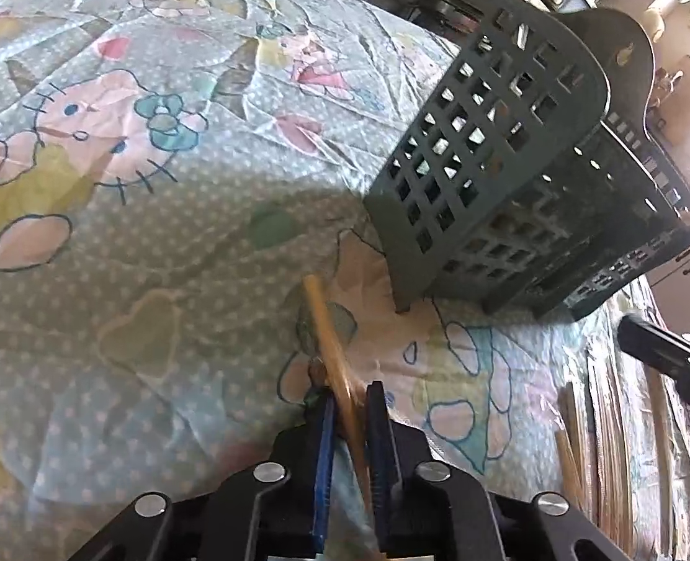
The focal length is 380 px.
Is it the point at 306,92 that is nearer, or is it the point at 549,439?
the point at 549,439

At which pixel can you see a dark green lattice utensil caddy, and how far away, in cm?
[506, 181], 11.2 cm

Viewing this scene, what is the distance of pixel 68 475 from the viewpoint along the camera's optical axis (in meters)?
0.072

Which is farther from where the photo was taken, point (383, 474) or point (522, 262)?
point (522, 262)

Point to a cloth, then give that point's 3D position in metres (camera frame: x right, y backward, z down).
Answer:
(97, 224), at (-0.087, -0.113, -0.021)

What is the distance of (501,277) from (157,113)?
17.8 cm

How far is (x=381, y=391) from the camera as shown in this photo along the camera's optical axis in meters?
0.112

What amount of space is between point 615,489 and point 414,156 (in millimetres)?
225

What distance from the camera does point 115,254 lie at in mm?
112

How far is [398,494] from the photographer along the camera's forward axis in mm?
71

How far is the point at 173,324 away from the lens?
0.110 meters

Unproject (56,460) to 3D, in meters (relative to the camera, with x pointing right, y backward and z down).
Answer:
(-0.077, -0.072, 0.046)

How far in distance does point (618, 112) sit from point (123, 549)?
27.8 centimetres

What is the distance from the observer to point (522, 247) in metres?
0.144

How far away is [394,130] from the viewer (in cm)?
24.5

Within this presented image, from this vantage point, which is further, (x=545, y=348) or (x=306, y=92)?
(x=306, y=92)

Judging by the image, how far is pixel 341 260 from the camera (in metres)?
0.157

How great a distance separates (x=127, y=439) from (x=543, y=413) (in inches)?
7.24

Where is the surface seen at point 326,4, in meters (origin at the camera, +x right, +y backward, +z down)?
(-0.021, -0.363, -0.325)
